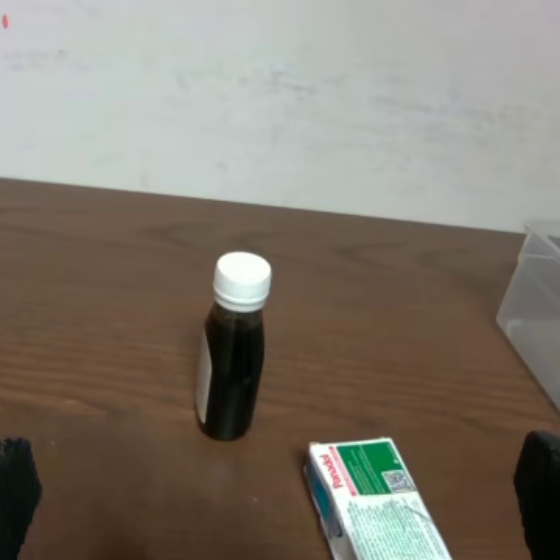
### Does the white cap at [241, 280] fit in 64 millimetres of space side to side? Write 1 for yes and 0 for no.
1

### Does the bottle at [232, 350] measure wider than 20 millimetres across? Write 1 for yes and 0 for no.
1

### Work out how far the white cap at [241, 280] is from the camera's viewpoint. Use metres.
0.259 metres, roughly.

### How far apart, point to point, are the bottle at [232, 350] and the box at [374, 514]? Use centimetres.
About 10.8 centimetres.

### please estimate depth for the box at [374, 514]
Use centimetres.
Depth: 24.5 centimetres.

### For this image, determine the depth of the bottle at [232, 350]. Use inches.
10.9 inches or so.

